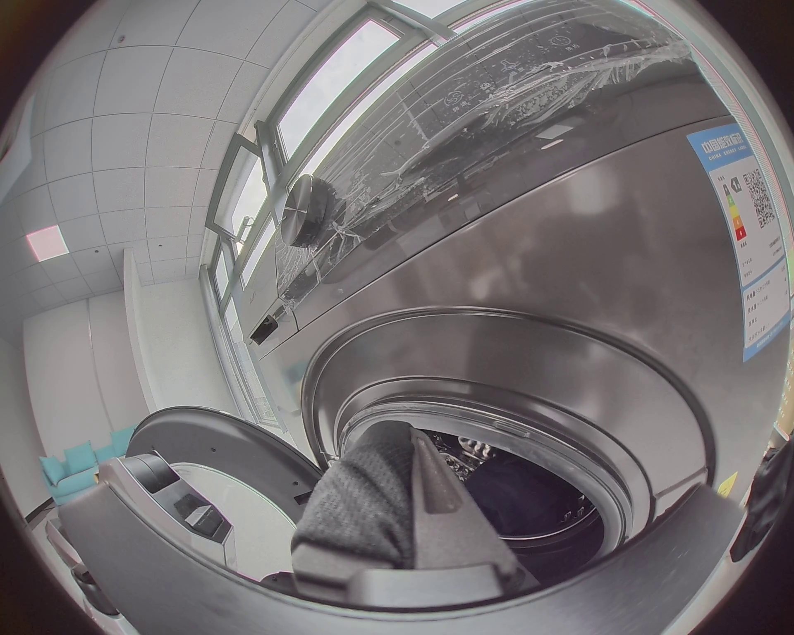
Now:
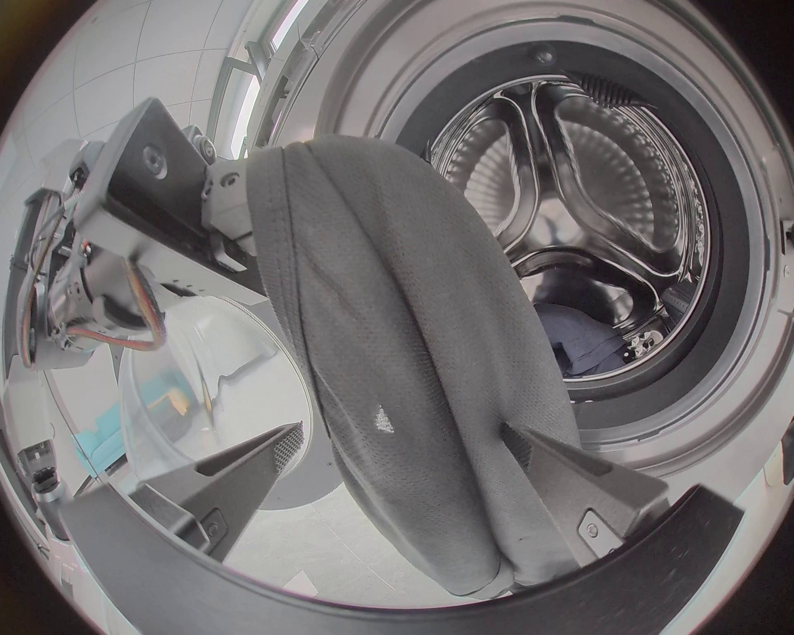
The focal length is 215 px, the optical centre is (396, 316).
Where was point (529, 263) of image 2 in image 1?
hidden
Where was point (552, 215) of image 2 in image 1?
hidden
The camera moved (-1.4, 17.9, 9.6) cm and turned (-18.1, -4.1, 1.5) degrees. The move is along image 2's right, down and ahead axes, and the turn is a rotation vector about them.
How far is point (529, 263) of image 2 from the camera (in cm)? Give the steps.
Same point in image 1: hidden, so can't triangulate
Estimated depth ≈ 35.9 cm
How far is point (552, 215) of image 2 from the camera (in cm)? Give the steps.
Same point in image 1: hidden, so can't triangulate
Estimated depth ≈ 29.0 cm
